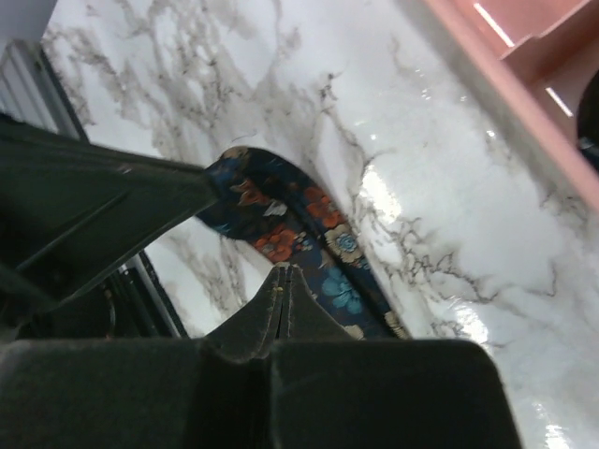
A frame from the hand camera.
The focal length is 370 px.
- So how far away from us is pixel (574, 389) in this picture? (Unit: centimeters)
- 17.0 centimeters
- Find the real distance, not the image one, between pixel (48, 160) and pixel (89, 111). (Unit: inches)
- 9.6 inches
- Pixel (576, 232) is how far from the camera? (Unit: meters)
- 0.160 meters
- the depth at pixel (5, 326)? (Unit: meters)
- 0.135 meters
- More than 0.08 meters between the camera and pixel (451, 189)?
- yes
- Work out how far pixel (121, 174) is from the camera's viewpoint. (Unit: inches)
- 5.6 inches
